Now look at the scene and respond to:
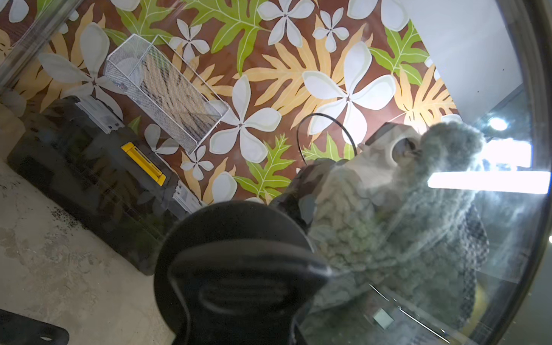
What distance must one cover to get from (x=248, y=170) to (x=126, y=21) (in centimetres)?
49.7

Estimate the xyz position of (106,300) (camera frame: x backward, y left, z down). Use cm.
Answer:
(-44.8, 33.5, 23.6)

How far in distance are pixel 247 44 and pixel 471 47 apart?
653mm

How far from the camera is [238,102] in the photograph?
2.391ft

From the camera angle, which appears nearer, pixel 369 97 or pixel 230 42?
pixel 230 42

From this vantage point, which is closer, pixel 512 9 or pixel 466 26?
pixel 512 9

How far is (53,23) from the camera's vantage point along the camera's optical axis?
1.946ft

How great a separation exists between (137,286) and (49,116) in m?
0.388

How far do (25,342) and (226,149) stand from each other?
0.587 m

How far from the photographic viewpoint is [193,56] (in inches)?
27.01

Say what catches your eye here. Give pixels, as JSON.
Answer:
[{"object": "cloth", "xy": [393, 239]}]

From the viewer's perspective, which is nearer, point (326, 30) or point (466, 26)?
point (326, 30)

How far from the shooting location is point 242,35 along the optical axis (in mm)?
699

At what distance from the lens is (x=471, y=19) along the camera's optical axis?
82.2 cm

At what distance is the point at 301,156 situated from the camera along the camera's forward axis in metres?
0.795

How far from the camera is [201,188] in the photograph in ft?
2.489

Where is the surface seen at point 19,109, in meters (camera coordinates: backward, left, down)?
(-0.595, 0.682, -0.158)

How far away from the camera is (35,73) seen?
0.621 meters
